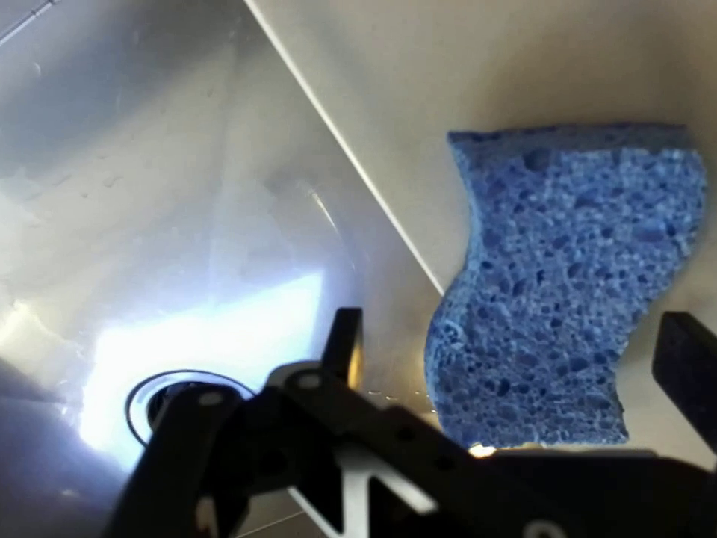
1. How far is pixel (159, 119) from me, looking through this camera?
~0.328m.
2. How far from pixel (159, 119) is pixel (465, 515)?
~0.311m.
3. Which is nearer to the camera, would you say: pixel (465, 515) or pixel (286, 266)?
Pixel (465, 515).
